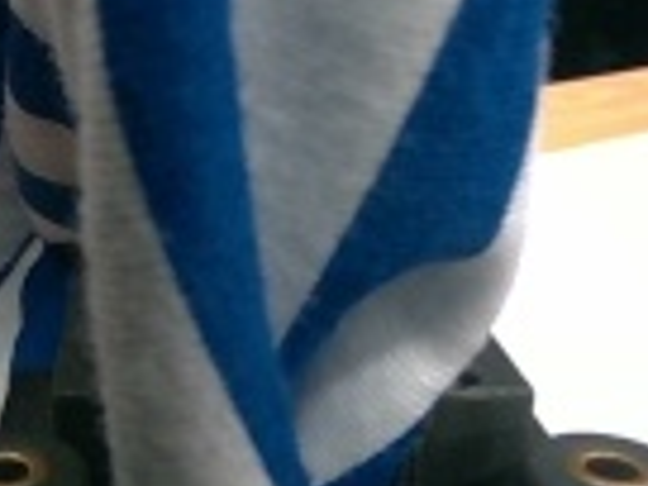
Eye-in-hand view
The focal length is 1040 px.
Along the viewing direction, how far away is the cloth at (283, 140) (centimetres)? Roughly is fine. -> I'd say 7 centimetres.
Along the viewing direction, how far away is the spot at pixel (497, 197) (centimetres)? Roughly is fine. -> I'd say 7 centimetres.
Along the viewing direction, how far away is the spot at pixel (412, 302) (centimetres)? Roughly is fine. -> I'd say 7 centimetres.
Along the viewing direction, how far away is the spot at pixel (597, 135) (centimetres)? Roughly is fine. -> I'd say 75 centimetres.
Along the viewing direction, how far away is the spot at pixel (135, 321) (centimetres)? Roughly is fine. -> I'd say 6 centimetres.
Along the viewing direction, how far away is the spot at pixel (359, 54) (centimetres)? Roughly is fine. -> I'd say 7 centimetres.
